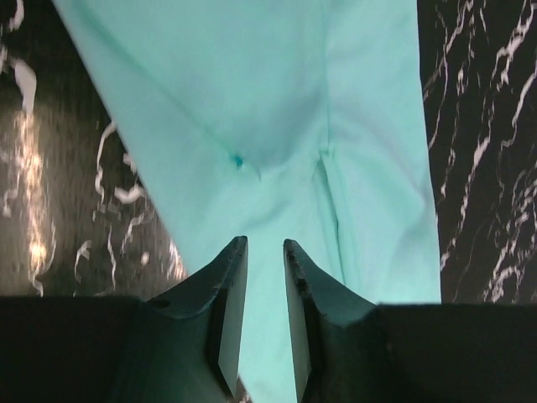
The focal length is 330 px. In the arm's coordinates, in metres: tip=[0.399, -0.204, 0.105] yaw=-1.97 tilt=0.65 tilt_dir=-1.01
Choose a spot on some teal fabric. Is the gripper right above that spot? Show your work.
Teal fabric: at (267, 115)
Where the gripper would land: (217, 193)
Gap right in the picture ≈ 0.036 m
Gap up in the picture ≈ 0.051 m
Picture right, in the arm's axes = (cos(yaw), sin(yaw)) = (cos(-1.97), sin(-1.97)) = (-0.389, -0.921)
Picture up, in the arm's axes = (-sin(yaw), cos(yaw)) = (0.921, -0.389)
Move = gap right × picture right + gap up × picture up = 0.036 × (-0.389, -0.921) + 0.051 × (0.921, -0.389) = (0.033, -0.053) m
Goal = tip + move = (0.399, -0.204) + (0.033, -0.053) = (0.432, -0.257) m
Distance to move = √(0.033² + (-0.053)²) = 0.062 m
Lined up (within 0.02 m)? 0.062 ≥ 0.02, so no
